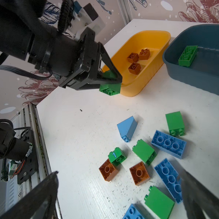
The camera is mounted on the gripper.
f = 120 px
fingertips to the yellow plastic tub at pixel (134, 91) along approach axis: 28.8 cm
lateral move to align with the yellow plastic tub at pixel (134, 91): Right: 4.8 cm
